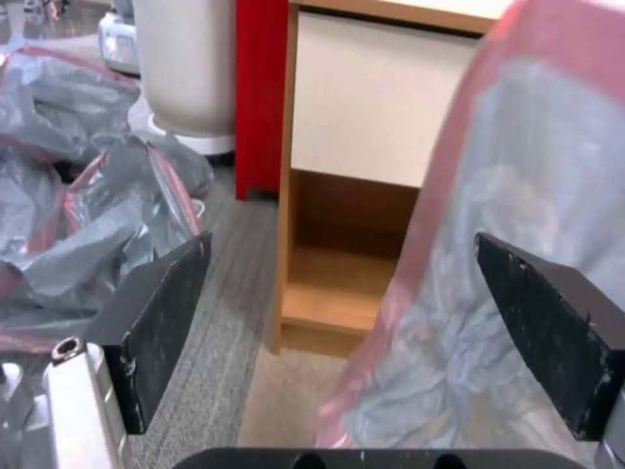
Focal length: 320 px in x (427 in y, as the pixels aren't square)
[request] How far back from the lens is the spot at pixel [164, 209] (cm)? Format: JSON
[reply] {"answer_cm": 64.3}
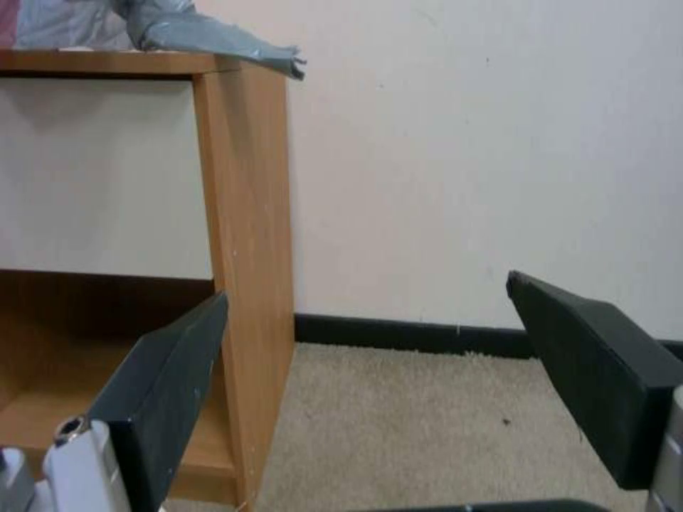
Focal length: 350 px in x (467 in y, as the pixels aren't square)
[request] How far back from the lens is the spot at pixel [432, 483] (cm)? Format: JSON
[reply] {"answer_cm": 53.9}
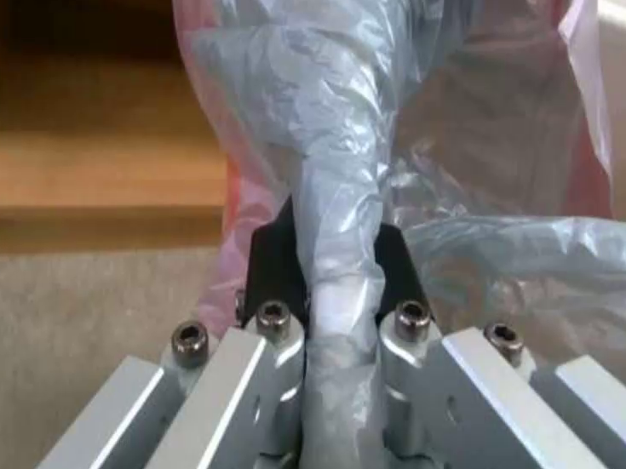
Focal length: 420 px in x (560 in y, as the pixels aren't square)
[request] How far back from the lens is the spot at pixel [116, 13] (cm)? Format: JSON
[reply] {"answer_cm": 54.4}
